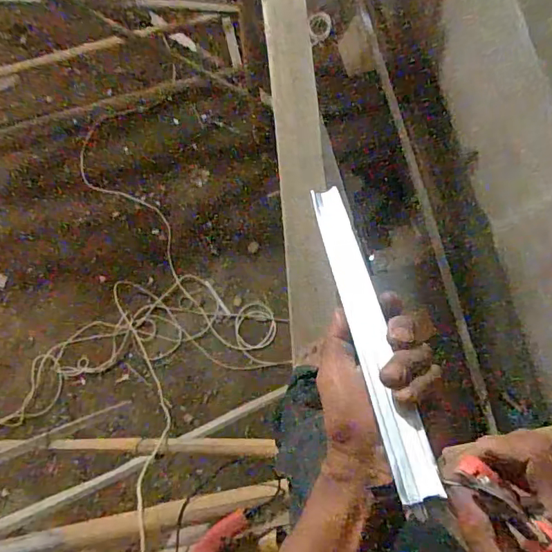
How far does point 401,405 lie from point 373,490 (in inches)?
2.41

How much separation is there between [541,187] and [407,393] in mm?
272

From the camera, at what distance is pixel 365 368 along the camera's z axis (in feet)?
1.11

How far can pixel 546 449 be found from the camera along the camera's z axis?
0.24 m

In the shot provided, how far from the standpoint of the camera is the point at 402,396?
1.009 feet

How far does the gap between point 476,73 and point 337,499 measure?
40.5 centimetres

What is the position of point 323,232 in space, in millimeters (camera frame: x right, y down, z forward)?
(42, -39, 434)

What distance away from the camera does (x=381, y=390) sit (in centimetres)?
32.6

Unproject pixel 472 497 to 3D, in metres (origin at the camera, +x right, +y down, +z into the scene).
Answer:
(0.103, 0.115, 0.261)

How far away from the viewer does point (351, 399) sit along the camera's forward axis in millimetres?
350

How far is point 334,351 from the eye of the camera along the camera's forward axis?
370 mm

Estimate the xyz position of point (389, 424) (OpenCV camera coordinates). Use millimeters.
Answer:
(71, 93, 310)

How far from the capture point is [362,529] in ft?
1.02

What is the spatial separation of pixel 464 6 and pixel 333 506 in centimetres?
45.2

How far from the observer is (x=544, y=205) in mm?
463

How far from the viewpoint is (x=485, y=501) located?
0.26 metres
